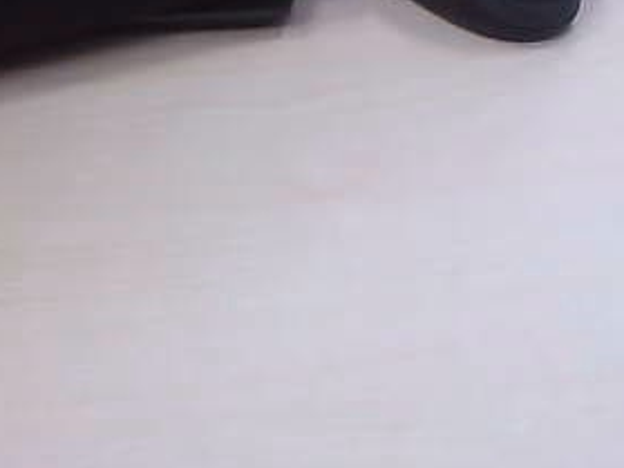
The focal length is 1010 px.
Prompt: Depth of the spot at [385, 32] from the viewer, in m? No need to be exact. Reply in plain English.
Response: The estimated depth of the spot at [385, 32] from the camera is 0.41 m.

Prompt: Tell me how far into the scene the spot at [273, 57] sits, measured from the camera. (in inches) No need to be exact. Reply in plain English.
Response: Seen from the camera, the spot at [273, 57] lies at a depth of 16 in.

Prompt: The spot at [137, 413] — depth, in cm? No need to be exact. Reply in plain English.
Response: The spot at [137, 413] is at a depth of 27 cm.

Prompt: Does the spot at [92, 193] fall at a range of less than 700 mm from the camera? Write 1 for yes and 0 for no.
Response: 1

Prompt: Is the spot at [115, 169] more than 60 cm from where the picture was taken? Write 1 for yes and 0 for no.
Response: 0

